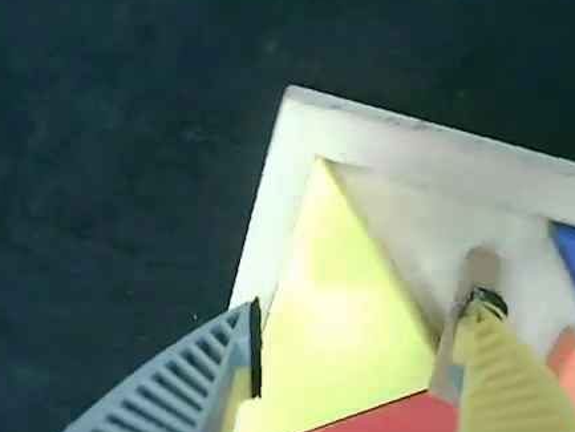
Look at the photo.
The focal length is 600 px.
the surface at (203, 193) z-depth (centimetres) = 13.5
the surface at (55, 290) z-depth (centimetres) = 15.3
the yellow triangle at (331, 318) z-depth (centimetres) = 14.3
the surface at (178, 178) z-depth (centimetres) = 13.4
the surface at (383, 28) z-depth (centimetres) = 11.4
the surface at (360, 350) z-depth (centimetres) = 14.7
